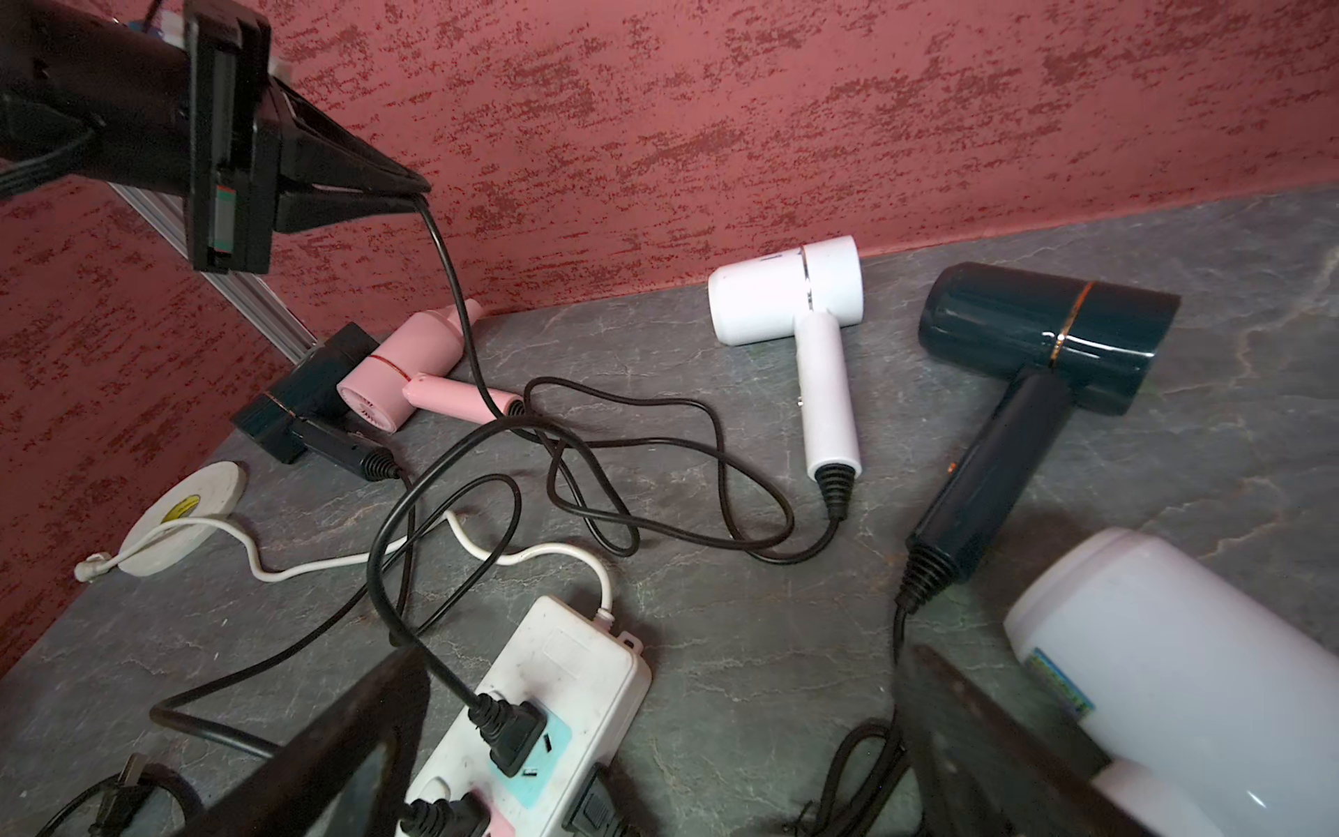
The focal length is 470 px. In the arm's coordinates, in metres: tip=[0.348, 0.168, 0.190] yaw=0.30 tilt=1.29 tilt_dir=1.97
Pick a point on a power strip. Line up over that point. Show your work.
Power strip: at (565, 667)
Going straight down, the gripper lands at: (783, 821)
Gap right in the picture ≈ -0.102 m
Gap up in the picture ≈ 0.059 m
Picture right, in the arm's axes = (cos(yaw), sin(yaw)) = (cos(0.30), sin(0.30)) = (0.955, 0.296)
Picture up, in the arm's axes = (-sin(yaw), cos(yaw)) = (-0.296, 0.955)
Move = gap right × picture right + gap up × picture up = -0.102 × (0.955, 0.296) + 0.059 × (-0.296, 0.955) = (-0.115, 0.026) m
Target = tip + move = (0.348, 0.168) + (-0.115, 0.026) = (0.233, 0.194) m
Distance to move = √((-0.115)² + 0.026²) = 0.118 m
Lined up before moving (within 0.02 m)? 0.118 ≥ 0.02, so no
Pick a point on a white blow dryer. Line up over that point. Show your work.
White blow dryer: at (797, 291)
Going straight down, the gripper lands at: (783, 821)
Gap right in the picture ≈ 0.071 m
Gap up in the picture ≈ 0.292 m
Picture right, in the arm's axes = (cos(yaw), sin(yaw)) = (cos(0.30), sin(0.30)) = (0.955, 0.296)
Picture up, in the arm's axes = (-sin(yaw), cos(yaw)) = (-0.296, 0.955)
Move = gap right × picture right + gap up × picture up = 0.071 × (0.955, 0.296) + 0.292 × (-0.296, 0.955) = (-0.019, 0.300) m
Target = tip + move = (0.348, 0.168) + (-0.019, 0.300) = (0.329, 0.468) m
Distance to move = √((-0.019)² + 0.300²) = 0.301 m
Lined up before moving (within 0.02 m)? 0.301 ≥ 0.02, so no
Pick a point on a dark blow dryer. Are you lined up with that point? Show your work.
Dark blow dryer: at (1067, 335)
Going straight down, the gripper lands at: (783, 821)
Gap right in the picture ≈ 0.201 m
Gap up in the picture ≈ 0.188 m
Picture right, in the arm's axes = (cos(yaw), sin(yaw)) = (cos(0.30), sin(0.30)) = (0.955, 0.296)
Picture up, in the arm's axes = (-sin(yaw), cos(yaw)) = (-0.296, 0.955)
Move = gap right × picture right + gap up × picture up = 0.201 × (0.955, 0.296) + 0.188 × (-0.296, 0.955) = (0.136, 0.239) m
Target = tip + move = (0.348, 0.168) + (0.136, 0.239) = (0.484, 0.407) m
Distance to move = √(0.136² + 0.239²) = 0.275 m
Lined up (within 0.02 m)? 0.275 ≥ 0.02, so no
